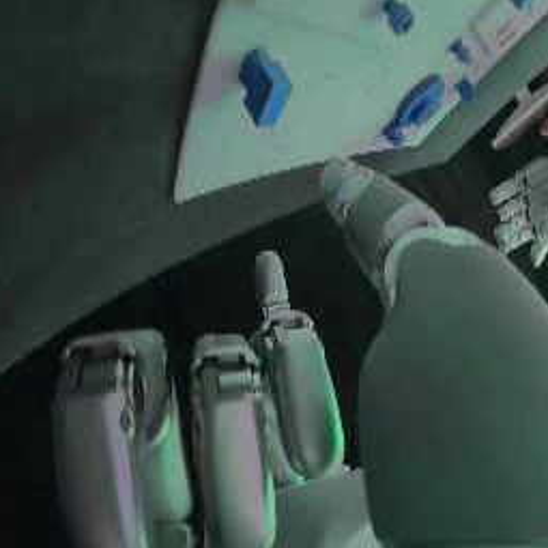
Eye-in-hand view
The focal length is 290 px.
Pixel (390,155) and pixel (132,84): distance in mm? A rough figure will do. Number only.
379
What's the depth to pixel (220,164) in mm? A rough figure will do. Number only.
189
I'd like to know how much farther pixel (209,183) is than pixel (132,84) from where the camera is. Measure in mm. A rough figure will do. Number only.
84
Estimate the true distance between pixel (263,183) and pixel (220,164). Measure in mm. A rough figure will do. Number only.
73
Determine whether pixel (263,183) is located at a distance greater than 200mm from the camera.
yes
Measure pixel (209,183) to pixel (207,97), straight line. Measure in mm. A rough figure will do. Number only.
64
